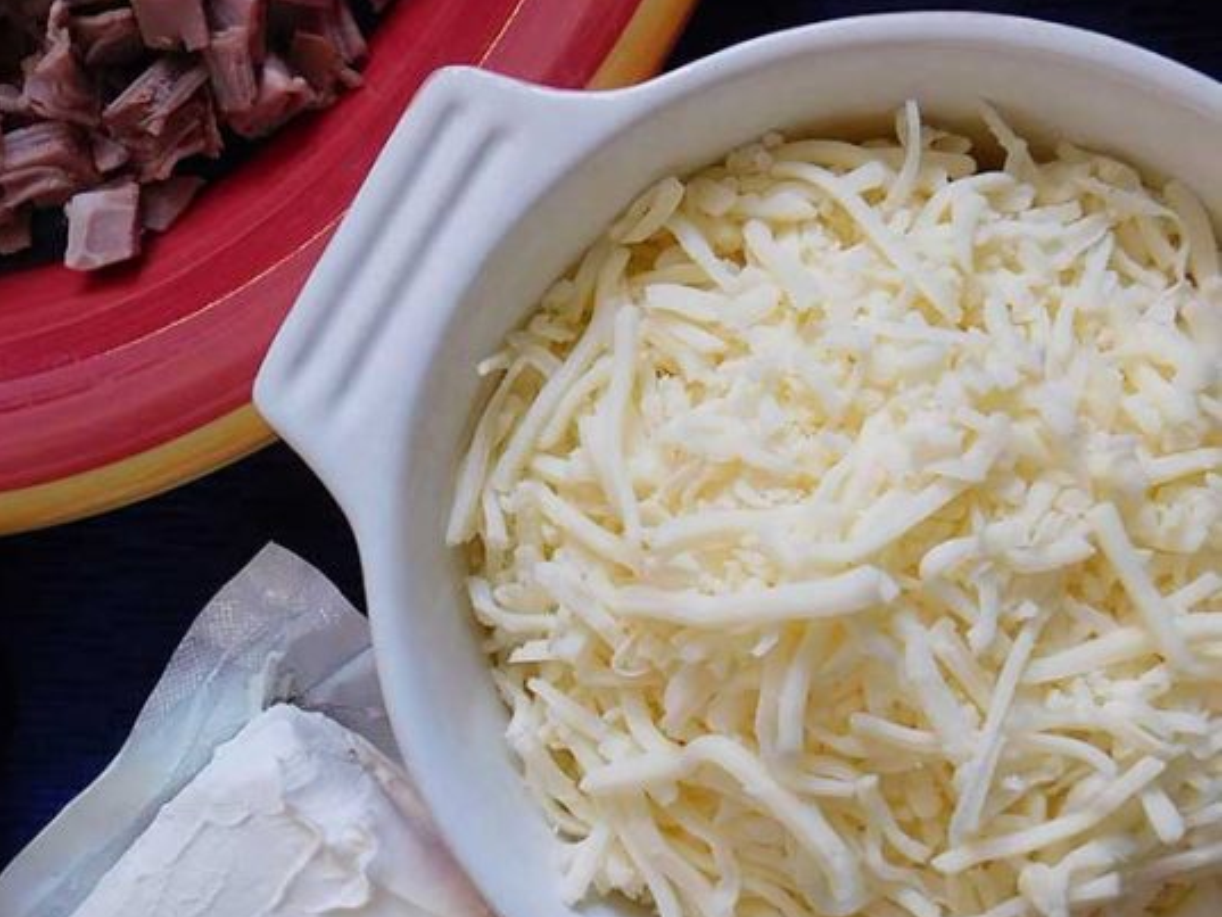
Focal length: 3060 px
**Question:** I'm checking: pixel (840, 189) further than 30 cm from the camera?
1. No
2. Yes
**Answer:** 2.

**Question:** For the log: distance between the dish handle at (417, 258) and pixel (39, 390)?
1. 6.8 cm
2. 11.7 cm
3. 20.3 cm
**Answer:** 1.

**Question:** Let me check the distance from pixel (742, 481) to pixel (326, 342).
1. 2.1 cm
2. 3.5 cm
3. 5.9 cm
**Answer:** 3.

